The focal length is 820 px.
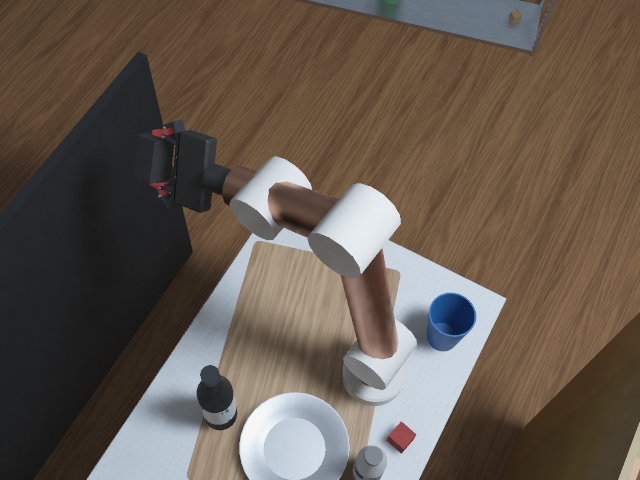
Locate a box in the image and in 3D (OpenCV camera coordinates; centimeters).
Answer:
(153, 158), at (-27.5, -13.4, 135.5)

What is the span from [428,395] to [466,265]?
0.88m

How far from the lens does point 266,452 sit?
57.33 inches

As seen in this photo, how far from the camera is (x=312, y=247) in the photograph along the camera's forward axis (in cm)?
112.7

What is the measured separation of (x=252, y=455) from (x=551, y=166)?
1476 millimetres

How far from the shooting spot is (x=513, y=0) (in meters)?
2.79

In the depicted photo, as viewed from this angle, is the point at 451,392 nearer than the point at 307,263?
Yes

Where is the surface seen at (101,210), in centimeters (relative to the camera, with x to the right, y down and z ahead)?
(-45.3, -6.1, 170.3)

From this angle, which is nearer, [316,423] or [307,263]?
[316,423]

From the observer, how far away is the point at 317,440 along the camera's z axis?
146.9cm

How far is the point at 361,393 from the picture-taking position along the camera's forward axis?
4.853 feet

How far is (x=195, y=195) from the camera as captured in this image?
133.8 cm

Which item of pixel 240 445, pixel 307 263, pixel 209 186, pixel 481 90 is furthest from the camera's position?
pixel 481 90

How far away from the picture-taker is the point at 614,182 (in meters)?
2.49

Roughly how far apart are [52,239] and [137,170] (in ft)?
1.00

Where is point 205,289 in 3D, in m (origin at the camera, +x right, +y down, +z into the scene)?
(-0.318, 0.138, 2.284)

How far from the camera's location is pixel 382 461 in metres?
1.35

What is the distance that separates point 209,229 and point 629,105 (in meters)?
1.39
